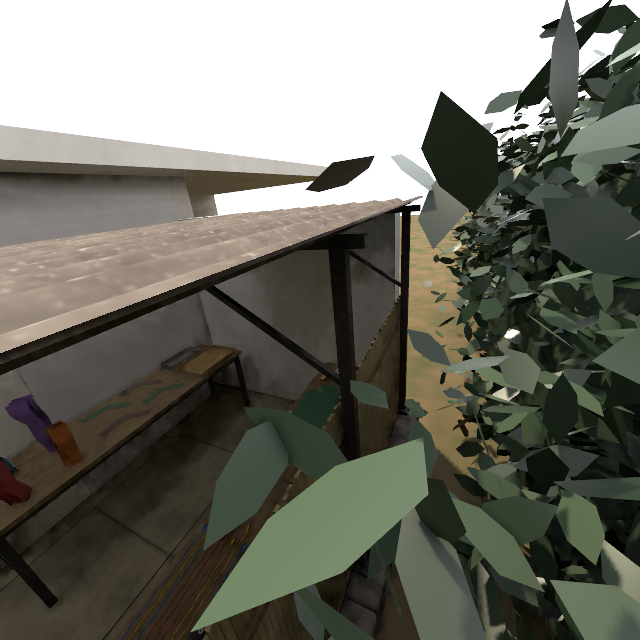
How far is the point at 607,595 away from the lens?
384 mm

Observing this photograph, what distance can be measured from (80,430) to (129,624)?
170.7 cm

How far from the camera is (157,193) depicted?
9.911ft

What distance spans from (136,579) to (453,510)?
8.937 feet

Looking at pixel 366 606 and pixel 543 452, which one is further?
pixel 366 606

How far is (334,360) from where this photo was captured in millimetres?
3128

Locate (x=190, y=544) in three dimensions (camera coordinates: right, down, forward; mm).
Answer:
(-672, 1166, 1470)

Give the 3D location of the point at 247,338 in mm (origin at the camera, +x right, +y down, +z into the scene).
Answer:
(-914, 233, 3571)

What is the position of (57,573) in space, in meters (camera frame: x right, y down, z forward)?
(-1.950, 1.883, 2.103)

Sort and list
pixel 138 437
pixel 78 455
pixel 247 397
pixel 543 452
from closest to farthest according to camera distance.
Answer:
1. pixel 543 452
2. pixel 78 455
3. pixel 138 437
4. pixel 247 397

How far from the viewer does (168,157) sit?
8.476 feet

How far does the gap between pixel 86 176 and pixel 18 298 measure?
2952mm

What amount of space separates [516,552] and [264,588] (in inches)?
29.15

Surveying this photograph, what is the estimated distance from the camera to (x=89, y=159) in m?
2.043

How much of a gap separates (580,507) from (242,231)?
1.172m

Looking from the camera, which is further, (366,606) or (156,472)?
(156,472)

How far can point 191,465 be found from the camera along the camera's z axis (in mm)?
2884

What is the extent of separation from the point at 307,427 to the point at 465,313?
65.75 inches

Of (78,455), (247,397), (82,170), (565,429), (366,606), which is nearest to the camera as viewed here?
(565,429)

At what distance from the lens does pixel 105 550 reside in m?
2.218

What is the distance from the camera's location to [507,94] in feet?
4.257

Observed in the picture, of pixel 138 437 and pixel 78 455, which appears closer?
pixel 78 455

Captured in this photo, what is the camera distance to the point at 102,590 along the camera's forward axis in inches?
77.90
